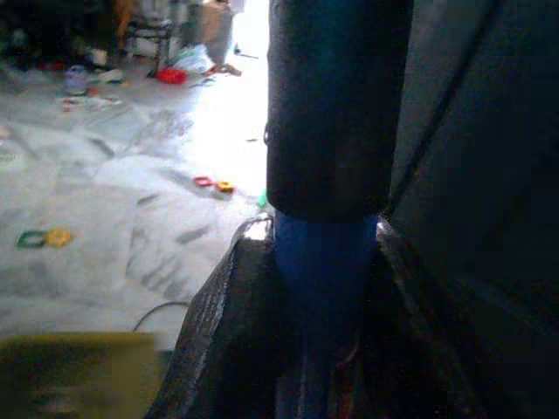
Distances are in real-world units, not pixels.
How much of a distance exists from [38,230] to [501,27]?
132.2 centimetres

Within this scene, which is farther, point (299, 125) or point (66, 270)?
point (66, 270)

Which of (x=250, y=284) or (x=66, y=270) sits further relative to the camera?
(x=66, y=270)

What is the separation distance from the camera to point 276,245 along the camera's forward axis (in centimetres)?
7.0

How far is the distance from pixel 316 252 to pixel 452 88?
1.463 ft

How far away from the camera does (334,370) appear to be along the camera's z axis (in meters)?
0.076

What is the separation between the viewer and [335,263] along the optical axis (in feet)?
0.212

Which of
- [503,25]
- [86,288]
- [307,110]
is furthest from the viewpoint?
[86,288]

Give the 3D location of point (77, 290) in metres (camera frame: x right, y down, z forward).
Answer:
(-0.578, 0.242, 1.019)

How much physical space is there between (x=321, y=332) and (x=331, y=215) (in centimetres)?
2.6

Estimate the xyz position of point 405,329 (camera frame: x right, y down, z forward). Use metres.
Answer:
(0.021, 0.020, 0.058)

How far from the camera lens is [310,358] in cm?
7.5

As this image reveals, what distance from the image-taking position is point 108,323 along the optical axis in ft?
3.138

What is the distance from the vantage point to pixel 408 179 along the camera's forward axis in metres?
0.501

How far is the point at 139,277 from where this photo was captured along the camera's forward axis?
1113 mm

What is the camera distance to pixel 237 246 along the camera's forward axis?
0.242ft

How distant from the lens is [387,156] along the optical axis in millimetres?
62

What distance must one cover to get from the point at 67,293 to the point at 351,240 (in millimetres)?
1146

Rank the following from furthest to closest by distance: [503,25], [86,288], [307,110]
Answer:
[86,288], [503,25], [307,110]

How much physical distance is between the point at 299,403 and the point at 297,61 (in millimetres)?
73

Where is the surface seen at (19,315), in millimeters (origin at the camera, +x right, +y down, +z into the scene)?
(-666, 282, 917)

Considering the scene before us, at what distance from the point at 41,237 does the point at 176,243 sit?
0.420m
